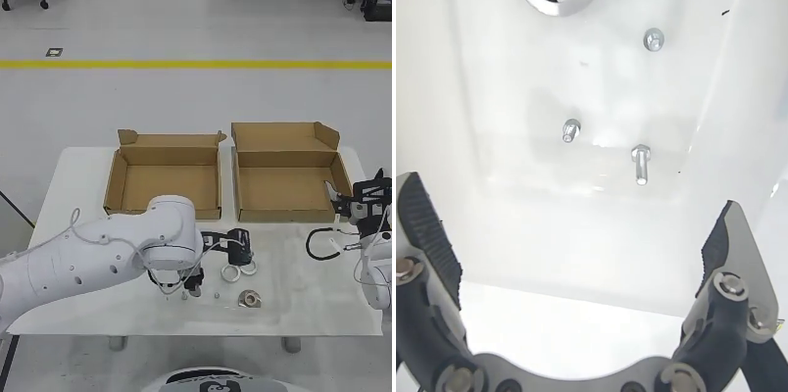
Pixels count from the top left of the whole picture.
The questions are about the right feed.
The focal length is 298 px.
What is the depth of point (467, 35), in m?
0.20
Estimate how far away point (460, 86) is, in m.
0.22
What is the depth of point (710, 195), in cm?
24.1
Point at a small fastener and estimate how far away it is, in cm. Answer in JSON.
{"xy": [654, 39], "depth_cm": 17.7}
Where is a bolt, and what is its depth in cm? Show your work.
Position in the image: (641, 163)
Edges: (641, 144), (641, 185)
Size in pixels = 185 - 144 = 41 px
Physical size ≈ 3.2 cm
Depth = focal length × physical size / size in pixels = 298 × 3.2 / 41 = 23.3 cm
